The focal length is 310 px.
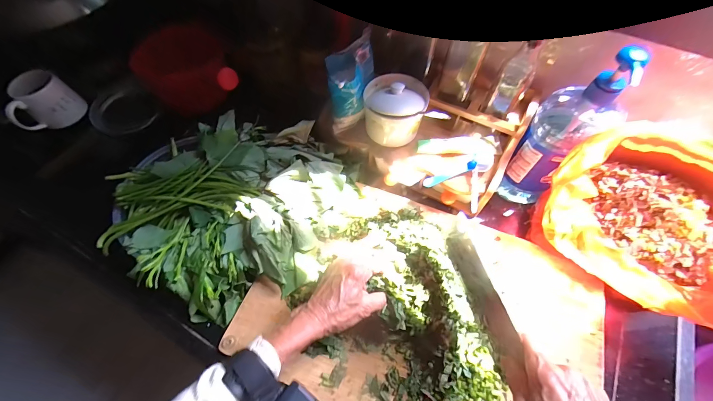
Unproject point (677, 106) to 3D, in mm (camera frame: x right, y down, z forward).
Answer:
(463, -135, 440)

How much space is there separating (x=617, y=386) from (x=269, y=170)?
575 millimetres

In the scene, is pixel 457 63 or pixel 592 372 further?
pixel 457 63

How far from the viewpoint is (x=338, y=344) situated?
0.424 meters

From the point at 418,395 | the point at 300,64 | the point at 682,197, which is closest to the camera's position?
the point at 418,395

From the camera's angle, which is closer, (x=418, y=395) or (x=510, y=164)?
(x=418, y=395)

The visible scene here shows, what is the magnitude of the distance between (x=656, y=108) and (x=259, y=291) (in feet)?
2.143

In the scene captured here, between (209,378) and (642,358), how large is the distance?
569mm

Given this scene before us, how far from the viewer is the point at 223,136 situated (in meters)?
0.478

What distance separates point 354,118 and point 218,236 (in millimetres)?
285

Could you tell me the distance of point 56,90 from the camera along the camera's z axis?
0.587 metres

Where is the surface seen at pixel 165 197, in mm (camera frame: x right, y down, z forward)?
(-295, -5, 472)

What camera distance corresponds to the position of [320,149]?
54.6cm

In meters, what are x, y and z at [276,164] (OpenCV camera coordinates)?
(-0.121, -0.054, 0.460)

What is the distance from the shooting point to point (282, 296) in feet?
1.499

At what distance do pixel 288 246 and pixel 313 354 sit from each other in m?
0.156

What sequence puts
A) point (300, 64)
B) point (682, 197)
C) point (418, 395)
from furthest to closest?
point (300, 64)
point (682, 197)
point (418, 395)

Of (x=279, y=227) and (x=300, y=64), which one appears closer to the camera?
(x=279, y=227)

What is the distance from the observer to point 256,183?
466 mm

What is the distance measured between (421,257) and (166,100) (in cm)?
60.5

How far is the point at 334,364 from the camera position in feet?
1.359

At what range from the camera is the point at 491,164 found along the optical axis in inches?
19.42

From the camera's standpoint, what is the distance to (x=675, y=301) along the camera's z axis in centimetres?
38.1
